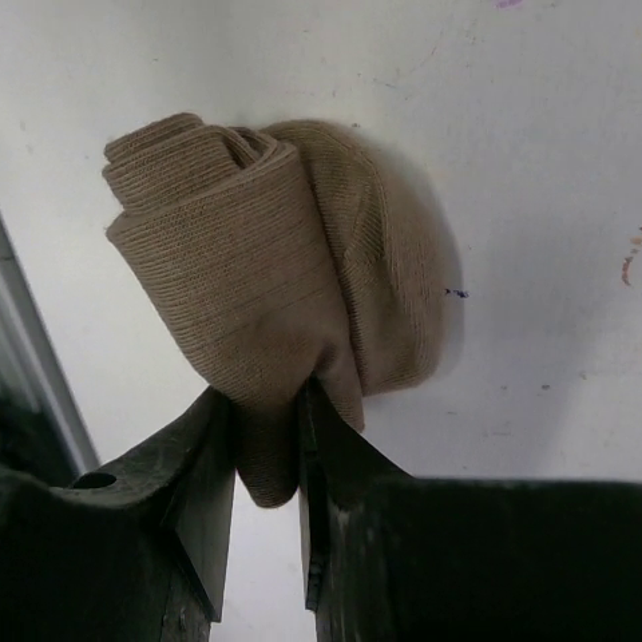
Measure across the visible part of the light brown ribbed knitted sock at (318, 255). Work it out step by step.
Real span ≈ 5.9 cm
Opposite edges: (174, 335), (403, 209)
Span in the image = sqrt((403 - 174)^2 + (335 - 209)^2) = 261 px
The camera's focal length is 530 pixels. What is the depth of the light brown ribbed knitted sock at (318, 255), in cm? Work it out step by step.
Depth = focal length * real span / span in the image = 530 * 5.9 / 261 = 12.0 cm
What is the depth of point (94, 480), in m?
0.075
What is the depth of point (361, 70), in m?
0.113
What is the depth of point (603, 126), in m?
0.097
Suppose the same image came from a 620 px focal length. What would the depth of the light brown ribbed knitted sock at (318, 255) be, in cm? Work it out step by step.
Depth = focal length * real span / span in the image = 620 * 5.9 / 261 = 14.0 cm
